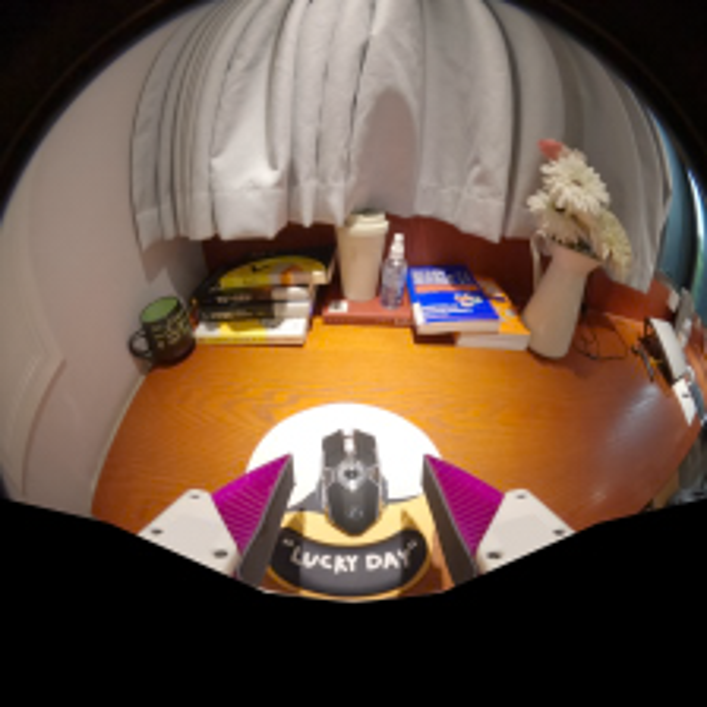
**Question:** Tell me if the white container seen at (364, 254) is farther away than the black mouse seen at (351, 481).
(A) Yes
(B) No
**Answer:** A

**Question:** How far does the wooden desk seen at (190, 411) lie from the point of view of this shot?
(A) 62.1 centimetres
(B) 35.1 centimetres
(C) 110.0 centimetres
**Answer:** B

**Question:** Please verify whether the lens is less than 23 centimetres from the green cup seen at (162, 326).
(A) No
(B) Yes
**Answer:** A

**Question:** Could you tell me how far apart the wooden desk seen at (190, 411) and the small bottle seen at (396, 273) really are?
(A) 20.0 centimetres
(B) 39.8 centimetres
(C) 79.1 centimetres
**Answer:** B

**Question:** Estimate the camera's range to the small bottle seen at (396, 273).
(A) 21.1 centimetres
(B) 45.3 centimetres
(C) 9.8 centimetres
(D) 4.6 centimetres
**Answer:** B

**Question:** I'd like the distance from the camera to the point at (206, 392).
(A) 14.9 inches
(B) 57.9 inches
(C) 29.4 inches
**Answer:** A

